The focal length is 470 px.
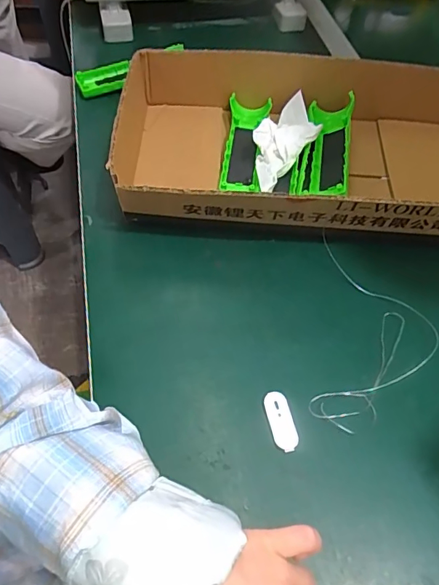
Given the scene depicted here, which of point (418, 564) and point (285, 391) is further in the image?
point (285, 391)

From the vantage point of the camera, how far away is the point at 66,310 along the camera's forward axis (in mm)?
1281

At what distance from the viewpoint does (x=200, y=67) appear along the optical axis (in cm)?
57.0

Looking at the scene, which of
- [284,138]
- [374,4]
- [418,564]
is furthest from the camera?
[374,4]

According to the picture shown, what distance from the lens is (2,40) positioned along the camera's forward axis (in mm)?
1264

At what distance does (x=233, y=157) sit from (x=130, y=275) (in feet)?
0.658

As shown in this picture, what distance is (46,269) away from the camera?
4.307 feet

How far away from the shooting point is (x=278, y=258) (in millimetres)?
495

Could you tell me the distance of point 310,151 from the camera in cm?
54.5

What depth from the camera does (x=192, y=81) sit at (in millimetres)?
586

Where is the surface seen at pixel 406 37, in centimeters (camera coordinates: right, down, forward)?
(51.9, -70.7, 128.7)

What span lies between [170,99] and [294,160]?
0.623 feet

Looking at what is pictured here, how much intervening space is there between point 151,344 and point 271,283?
0.445 ft

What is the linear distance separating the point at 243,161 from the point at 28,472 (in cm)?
42.1

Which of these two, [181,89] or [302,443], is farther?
[181,89]

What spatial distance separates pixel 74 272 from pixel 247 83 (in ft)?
2.901

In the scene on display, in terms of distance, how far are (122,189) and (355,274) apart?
253 mm

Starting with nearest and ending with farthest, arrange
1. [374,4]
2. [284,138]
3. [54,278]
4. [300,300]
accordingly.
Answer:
[300,300] < [284,138] < [374,4] < [54,278]

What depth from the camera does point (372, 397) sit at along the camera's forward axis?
1.344 feet

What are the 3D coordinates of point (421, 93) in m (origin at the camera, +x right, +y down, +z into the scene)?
(0.258, -0.254, 0.593)

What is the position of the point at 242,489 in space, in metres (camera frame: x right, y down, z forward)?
(0.018, 0.153, 0.362)

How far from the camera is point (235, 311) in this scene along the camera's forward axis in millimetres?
457

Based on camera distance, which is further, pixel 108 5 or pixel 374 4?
pixel 374 4
